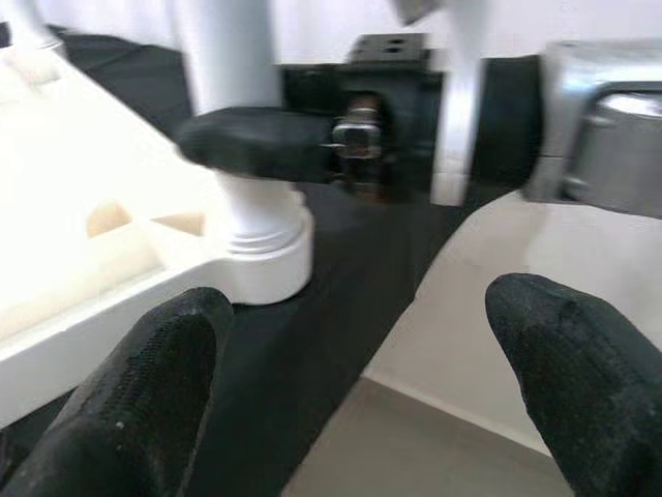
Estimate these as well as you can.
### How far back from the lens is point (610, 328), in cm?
6.9 centimetres

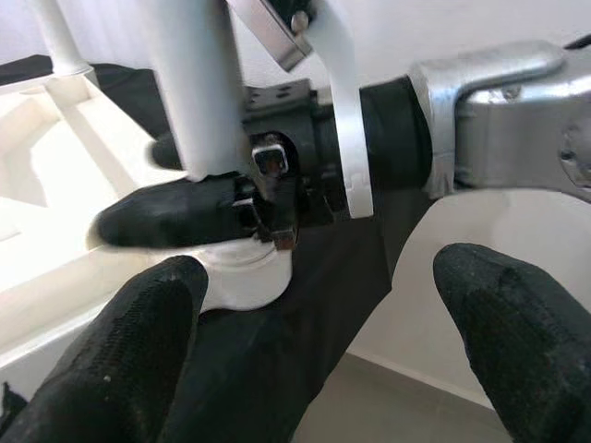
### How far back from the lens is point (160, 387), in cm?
7.0 centimetres

